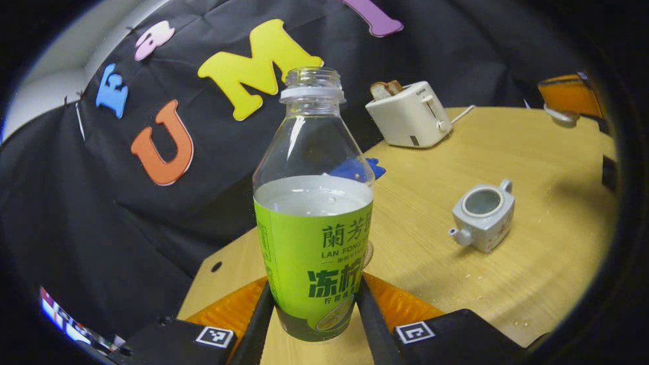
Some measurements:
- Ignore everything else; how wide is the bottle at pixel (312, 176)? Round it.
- approximately 0.05 meters
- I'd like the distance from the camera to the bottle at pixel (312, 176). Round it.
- approximately 0.08 meters
